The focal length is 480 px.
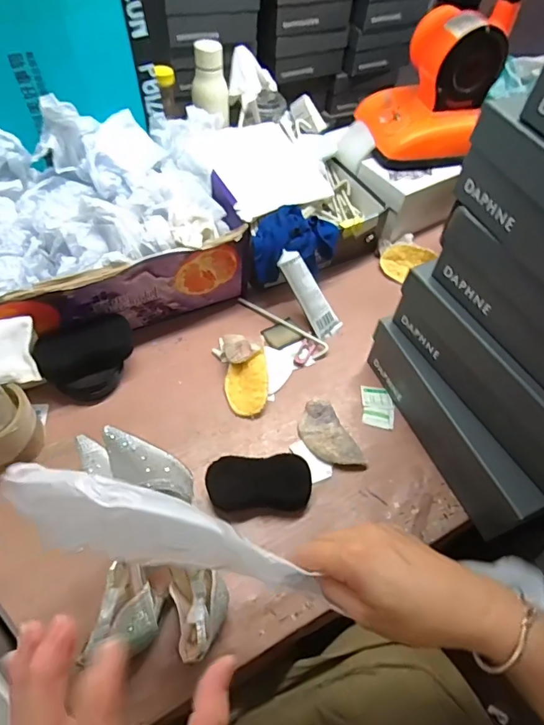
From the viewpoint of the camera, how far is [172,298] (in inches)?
28.10

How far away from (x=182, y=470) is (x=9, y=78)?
0.597 metres

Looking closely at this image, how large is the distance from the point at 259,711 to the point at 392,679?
0.148 meters

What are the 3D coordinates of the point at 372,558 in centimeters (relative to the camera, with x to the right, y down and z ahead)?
(6.7, 13.0, 31.5)

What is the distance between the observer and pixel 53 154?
676 millimetres

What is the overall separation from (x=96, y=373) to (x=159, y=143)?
1.318ft

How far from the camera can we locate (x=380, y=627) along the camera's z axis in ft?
1.013

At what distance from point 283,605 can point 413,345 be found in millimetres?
352

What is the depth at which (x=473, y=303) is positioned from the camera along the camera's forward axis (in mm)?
527

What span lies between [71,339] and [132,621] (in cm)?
36.0

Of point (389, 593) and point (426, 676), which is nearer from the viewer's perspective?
point (389, 593)

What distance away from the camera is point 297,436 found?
64.9cm

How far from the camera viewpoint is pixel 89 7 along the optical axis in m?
0.648

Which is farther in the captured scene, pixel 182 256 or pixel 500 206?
pixel 182 256

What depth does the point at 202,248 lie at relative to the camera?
2.141 feet

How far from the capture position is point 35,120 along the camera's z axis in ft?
2.303

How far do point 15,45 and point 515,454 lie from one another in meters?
0.814

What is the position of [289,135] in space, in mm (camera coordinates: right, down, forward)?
(35, -445, 930)

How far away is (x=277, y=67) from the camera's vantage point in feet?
3.259

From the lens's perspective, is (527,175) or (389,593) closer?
(389,593)

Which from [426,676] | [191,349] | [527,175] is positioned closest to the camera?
[527,175]

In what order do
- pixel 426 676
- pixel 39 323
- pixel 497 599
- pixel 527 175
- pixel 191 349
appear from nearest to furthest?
1. pixel 497 599
2. pixel 527 175
3. pixel 426 676
4. pixel 39 323
5. pixel 191 349

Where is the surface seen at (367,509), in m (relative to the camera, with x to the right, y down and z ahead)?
(0.121, 0.185, 0.598)
